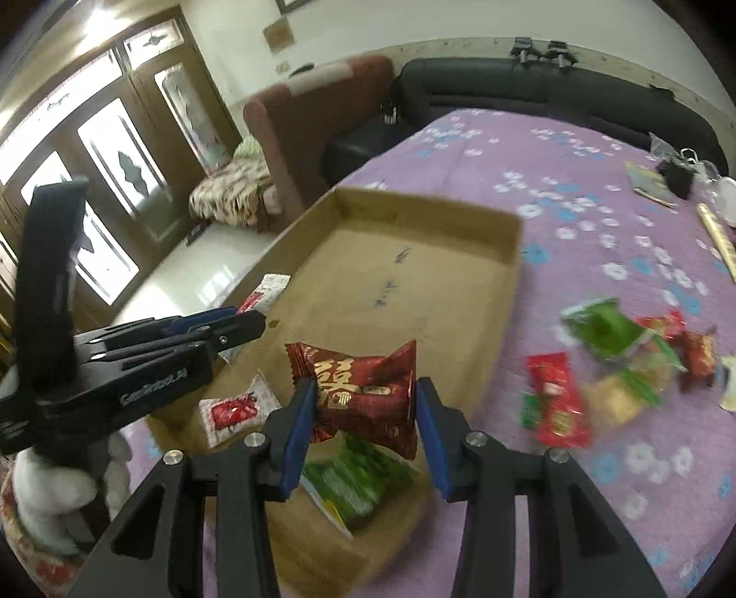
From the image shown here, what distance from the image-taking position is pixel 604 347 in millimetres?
136

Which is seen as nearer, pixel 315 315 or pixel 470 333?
pixel 470 333

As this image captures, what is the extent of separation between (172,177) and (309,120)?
2062 millimetres

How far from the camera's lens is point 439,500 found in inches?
5.17

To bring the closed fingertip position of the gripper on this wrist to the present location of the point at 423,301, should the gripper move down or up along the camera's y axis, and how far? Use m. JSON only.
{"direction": "up", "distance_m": 0.044}

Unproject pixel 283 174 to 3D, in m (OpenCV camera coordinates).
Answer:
(-0.389, -0.645, 1.179)

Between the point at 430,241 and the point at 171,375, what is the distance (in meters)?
0.23

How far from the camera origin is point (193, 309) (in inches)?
64.57

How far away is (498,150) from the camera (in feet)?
1.16

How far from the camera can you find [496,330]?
0.501ft

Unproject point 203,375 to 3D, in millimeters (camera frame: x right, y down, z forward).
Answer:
(-67, 27, 101)

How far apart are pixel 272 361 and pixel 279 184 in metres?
1.29

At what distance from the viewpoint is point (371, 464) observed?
0.13 m

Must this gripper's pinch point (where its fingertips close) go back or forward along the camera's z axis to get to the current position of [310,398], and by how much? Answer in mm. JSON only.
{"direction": "back", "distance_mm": 28}

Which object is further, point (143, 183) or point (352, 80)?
point (143, 183)

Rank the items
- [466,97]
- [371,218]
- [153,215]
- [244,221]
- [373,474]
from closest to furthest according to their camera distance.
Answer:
[373,474]
[371,218]
[466,97]
[244,221]
[153,215]

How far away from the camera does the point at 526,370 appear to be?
0.16m

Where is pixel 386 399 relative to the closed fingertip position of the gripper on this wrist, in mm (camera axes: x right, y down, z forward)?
(7, -3, -26)

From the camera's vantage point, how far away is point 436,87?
3.535 ft

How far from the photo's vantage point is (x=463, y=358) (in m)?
0.18

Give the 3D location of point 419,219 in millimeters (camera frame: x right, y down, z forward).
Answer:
(52, -89, 260)

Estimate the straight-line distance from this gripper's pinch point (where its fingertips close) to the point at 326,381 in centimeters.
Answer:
2.4

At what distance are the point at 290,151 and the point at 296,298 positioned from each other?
1.14 metres

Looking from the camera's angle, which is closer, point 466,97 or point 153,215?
point 466,97

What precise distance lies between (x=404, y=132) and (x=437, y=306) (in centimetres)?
136.6

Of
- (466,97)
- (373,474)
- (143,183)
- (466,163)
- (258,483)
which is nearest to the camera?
(258,483)

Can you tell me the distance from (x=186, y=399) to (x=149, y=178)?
116.64 inches
